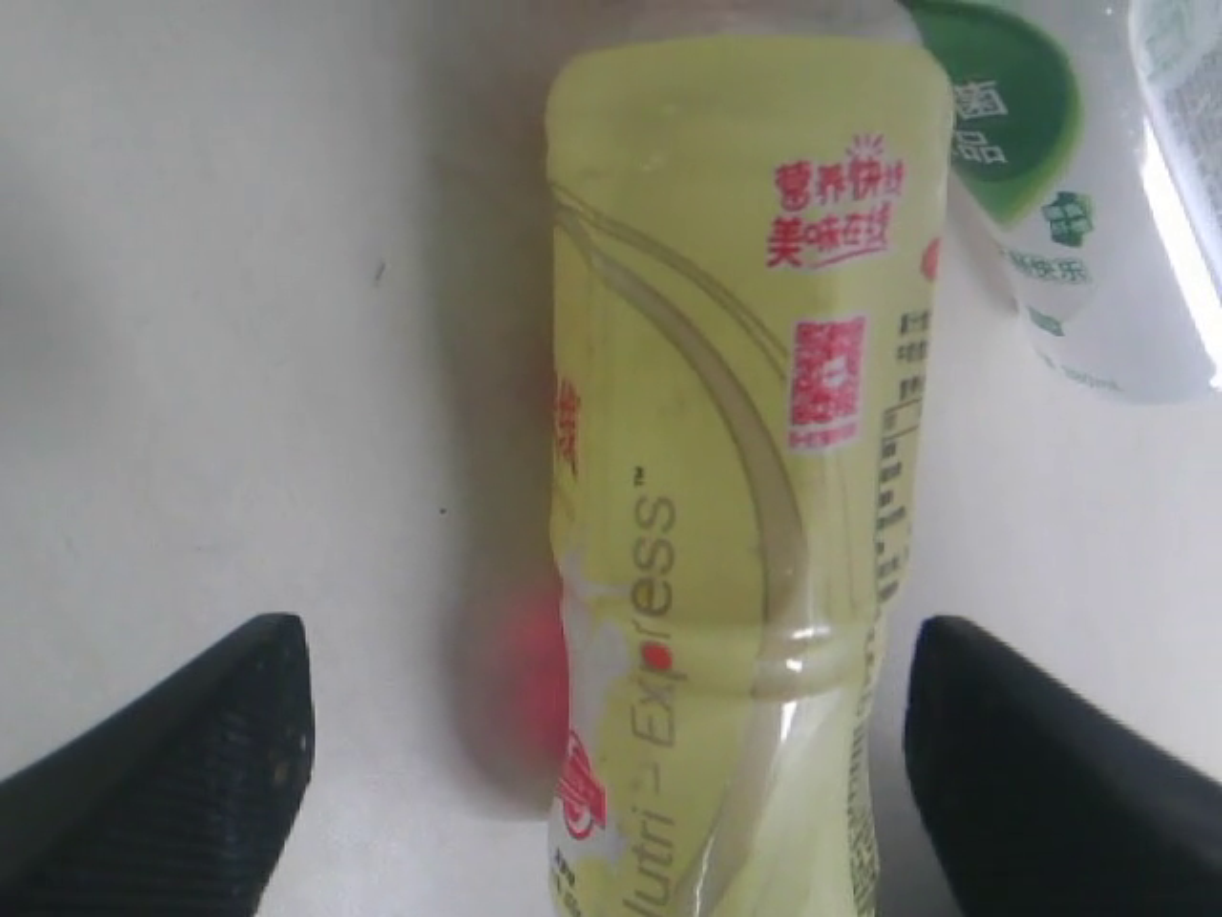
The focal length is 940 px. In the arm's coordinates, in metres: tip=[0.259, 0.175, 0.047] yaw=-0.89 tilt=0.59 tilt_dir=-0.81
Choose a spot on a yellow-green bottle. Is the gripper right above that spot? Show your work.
Yellow-green bottle: at (745, 480)
Going straight down, the gripper lands at: (401, 506)
Error right in the picture ≈ 0.031 m
Error up in the picture ≈ 0.017 m
Picture right, in the arm's axes = (cos(yaw), sin(yaw)) = (cos(-0.89), sin(-0.89)) = (0.629, -0.777)
Picture up, in the arm's axes = (-sin(yaw), cos(yaw)) = (0.777, 0.629)
Move = error right * picture right + error up * picture up = 0.031 * (0.629, -0.777) + 0.017 * (0.777, 0.629) = (0.033, -0.013) m
New position = tip + move = (0.259, 0.175) + (0.033, -0.013) = (0.292, 0.162) m
Length of the move = sqrt(0.033^2 + (-0.013)^2) = 0.035 m
Lined up (within 0.02 m)? 0.035 >= 0.02, so no
